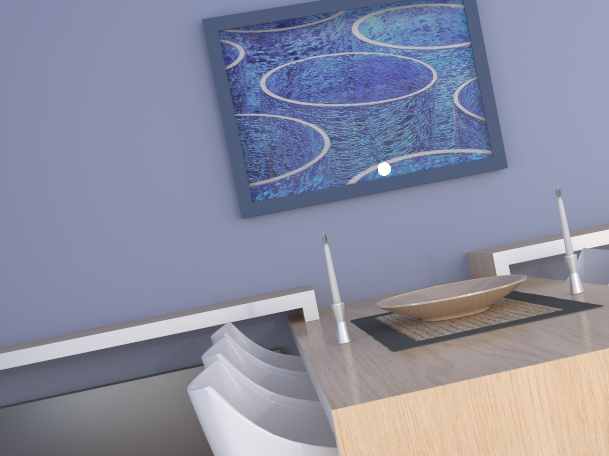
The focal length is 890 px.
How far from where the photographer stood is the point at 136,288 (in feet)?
13.3

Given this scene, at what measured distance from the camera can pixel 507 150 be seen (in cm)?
415

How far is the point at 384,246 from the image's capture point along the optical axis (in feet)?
13.5

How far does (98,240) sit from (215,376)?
1912 millimetres

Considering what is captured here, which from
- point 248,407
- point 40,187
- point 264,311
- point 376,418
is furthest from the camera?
point 40,187

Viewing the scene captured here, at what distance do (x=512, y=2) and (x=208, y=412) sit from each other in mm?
2929

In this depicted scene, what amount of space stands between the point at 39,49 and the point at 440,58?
1790 mm

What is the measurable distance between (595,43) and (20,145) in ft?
8.85

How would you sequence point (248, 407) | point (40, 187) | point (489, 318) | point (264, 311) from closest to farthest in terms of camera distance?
point (248, 407) → point (489, 318) → point (264, 311) → point (40, 187)

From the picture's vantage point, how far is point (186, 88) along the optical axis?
4070mm

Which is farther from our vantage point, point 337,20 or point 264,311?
point 337,20

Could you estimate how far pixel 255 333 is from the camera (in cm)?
407

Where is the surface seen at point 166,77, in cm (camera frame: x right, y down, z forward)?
(-62, -68, 407)

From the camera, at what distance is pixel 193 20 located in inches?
161

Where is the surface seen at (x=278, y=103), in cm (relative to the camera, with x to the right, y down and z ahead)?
(-11, -56, 403)

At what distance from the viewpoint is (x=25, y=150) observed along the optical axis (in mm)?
4028

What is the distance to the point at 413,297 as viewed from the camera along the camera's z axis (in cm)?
302

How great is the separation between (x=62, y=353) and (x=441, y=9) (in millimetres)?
2238

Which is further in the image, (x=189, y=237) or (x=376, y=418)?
(x=189, y=237)

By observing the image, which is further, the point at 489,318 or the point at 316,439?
the point at 489,318

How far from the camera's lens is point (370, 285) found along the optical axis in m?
4.10

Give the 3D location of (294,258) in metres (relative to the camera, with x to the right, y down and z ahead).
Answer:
(-0.04, 0.14, 4.08)

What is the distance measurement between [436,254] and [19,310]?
1886mm
